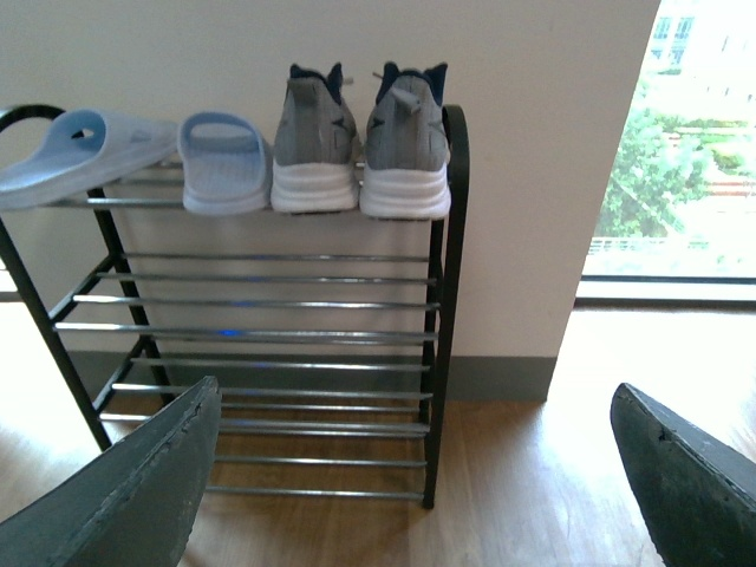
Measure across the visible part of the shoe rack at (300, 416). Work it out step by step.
Real size ≈ 47.4 cm
Edges: (12, 276), (455, 307)
Apparent size = √((455 − 12)² + (307 − 276)²) = 444 px
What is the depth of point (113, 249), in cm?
64.1
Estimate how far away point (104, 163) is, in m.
0.490
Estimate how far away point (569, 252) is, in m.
0.691
